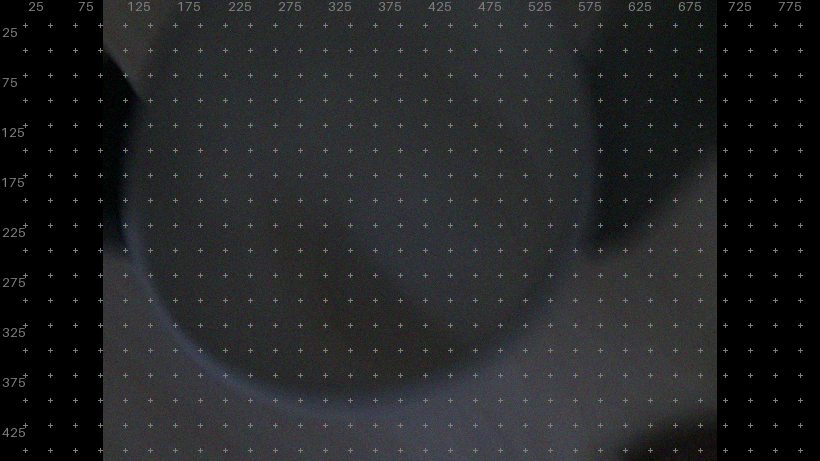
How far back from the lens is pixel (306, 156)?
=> ~123 mm
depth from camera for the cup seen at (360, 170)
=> ~142 mm
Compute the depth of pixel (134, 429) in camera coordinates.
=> ~169 mm
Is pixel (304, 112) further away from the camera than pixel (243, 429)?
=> no
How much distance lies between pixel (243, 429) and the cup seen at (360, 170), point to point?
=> ~82 mm
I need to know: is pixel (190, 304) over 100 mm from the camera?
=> no
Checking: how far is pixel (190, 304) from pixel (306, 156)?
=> ~47 mm
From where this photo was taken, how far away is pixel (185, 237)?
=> ~91 mm
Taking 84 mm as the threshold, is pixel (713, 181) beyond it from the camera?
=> yes
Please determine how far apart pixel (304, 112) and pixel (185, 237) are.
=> ~33 mm
